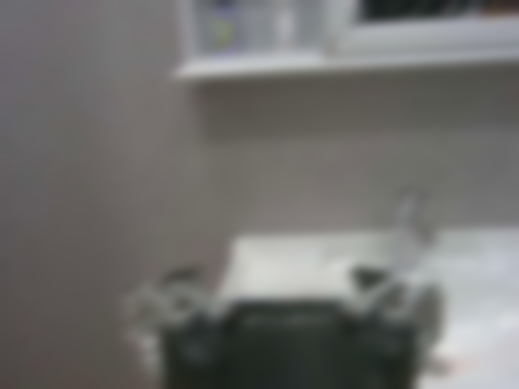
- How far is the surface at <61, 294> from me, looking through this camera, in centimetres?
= 85.7
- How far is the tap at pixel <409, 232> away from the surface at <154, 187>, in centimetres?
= 59.4
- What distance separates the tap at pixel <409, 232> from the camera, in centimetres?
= 67.9
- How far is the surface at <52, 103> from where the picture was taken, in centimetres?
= 74.0
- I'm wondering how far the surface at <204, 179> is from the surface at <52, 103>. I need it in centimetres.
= 39.8
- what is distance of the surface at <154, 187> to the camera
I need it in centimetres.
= 77.4
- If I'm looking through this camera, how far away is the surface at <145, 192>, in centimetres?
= 77.8
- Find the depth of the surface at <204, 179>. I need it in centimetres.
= 76.3
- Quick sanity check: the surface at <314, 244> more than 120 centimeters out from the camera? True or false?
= false
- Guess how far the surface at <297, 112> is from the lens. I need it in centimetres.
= 71.6
